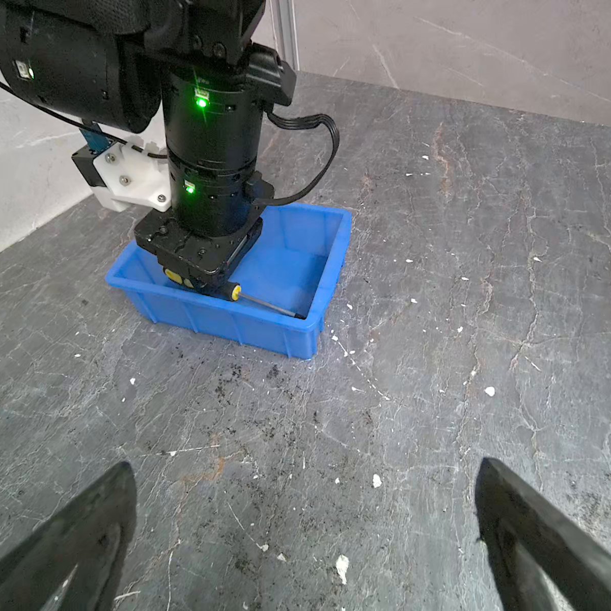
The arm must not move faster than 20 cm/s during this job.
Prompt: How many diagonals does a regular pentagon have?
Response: Five diagonals

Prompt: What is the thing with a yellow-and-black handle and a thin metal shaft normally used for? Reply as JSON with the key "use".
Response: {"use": "turning screws"}

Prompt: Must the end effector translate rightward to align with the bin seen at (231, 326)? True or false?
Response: False.

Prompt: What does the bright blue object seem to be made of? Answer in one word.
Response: Plastic

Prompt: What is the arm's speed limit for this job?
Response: The arm's speed limit is 20 cm/s.

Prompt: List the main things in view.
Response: Robot arm, blue bin, screwdriver, grey surface

